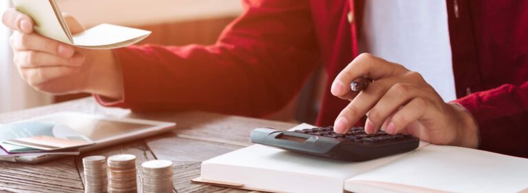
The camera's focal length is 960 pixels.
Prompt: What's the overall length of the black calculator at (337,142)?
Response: 17.0 cm

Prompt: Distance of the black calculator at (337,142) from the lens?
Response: 95.4 cm

